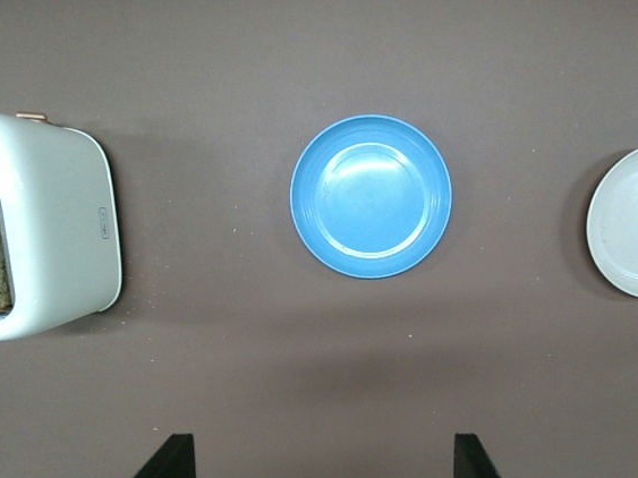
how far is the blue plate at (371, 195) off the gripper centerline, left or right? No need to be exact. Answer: 0.03 m right
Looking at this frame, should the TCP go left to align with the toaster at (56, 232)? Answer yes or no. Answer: yes
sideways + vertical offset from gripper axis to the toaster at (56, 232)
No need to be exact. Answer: 0.29 m left, then 0.08 m up
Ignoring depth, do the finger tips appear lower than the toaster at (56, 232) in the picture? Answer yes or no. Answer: yes
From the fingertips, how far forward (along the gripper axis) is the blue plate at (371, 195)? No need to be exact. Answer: about 0.41 m
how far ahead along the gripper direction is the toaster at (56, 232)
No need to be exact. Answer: about 0.29 m
